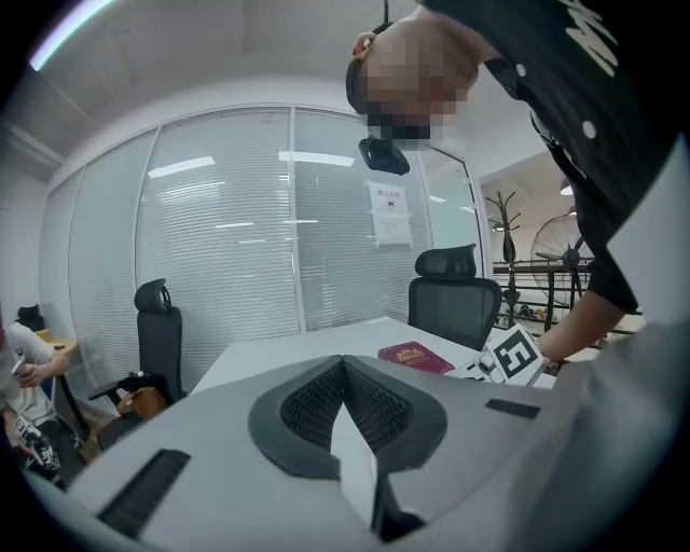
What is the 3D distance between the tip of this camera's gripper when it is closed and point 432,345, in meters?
0.652

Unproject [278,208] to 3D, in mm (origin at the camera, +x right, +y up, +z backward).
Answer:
(-367, 392, -880)

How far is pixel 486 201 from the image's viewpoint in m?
1.606

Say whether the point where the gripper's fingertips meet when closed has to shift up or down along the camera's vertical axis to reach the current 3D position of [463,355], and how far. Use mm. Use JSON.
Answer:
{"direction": "down", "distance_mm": 237}

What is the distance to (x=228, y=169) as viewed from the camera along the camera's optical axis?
30.62 inches

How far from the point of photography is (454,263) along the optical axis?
631 mm

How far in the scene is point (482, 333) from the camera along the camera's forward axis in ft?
1.576

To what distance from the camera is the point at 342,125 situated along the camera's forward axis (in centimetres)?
99.0

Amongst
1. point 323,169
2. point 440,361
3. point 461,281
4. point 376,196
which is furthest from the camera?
point 376,196

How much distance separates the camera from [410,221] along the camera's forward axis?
1.151 metres

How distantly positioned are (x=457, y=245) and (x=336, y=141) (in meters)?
1.418

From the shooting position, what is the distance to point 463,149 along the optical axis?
1436 millimetres

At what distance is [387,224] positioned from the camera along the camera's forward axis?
1.085 m

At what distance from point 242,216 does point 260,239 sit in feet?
0.594

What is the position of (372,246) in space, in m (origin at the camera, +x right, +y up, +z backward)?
(0.205, 0.193, -1.056)

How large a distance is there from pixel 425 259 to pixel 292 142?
1.102 metres

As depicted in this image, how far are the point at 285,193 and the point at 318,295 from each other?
0.650 meters

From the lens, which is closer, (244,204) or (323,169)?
(244,204)

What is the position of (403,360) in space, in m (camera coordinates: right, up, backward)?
(0.196, -0.269, -0.461)

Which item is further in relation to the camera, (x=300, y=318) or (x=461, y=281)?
(x=300, y=318)

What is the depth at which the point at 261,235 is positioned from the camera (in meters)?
0.855

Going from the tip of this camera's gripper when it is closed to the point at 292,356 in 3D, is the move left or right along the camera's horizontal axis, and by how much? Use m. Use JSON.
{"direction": "left", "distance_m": 0.217}

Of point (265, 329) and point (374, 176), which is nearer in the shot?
point (265, 329)

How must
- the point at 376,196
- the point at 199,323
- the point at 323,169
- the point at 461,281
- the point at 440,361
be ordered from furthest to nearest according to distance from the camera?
1. the point at 376,196
2. the point at 323,169
3. the point at 199,323
4. the point at 461,281
5. the point at 440,361

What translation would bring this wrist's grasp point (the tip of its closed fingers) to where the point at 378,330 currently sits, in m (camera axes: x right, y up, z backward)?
(0.194, -0.243, -0.728)

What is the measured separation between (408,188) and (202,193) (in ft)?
4.723

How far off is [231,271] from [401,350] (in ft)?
3.012
